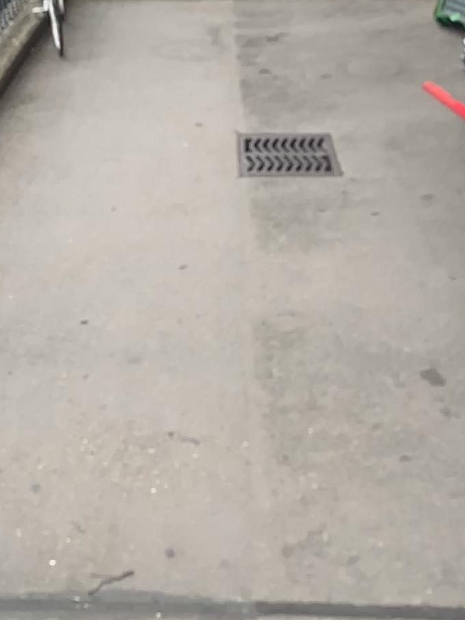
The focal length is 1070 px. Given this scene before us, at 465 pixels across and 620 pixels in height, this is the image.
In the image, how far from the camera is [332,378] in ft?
9.67

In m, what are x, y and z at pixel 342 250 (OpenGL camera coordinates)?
(0.37, 0.20, -3.70)

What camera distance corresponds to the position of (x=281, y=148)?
4.61 metres

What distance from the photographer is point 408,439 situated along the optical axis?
2.70 m

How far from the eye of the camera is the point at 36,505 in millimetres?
2428

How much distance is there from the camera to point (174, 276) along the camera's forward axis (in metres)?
3.50

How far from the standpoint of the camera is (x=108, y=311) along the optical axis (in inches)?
129

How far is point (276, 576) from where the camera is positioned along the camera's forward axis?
7.37 feet

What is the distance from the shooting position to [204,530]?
2.37 m

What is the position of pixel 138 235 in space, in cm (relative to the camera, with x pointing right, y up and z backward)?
(-33, 26, -380)

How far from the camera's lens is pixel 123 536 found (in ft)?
7.70
